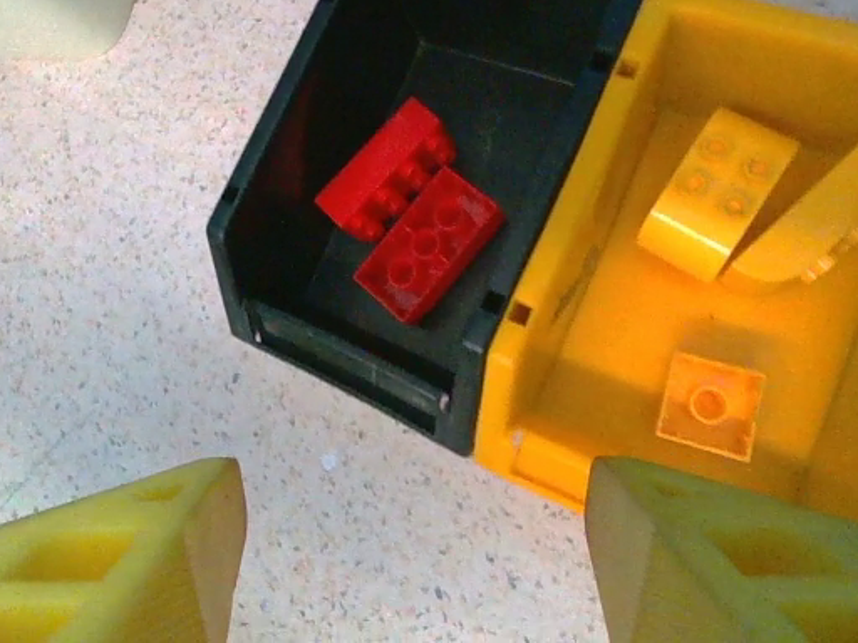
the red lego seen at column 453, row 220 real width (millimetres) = 35
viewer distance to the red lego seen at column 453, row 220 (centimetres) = 28.6
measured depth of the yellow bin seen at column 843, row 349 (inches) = 9.6
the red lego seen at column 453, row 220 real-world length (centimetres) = 6.4
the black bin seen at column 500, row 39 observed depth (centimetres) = 29.3
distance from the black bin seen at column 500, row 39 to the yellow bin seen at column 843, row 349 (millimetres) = 186
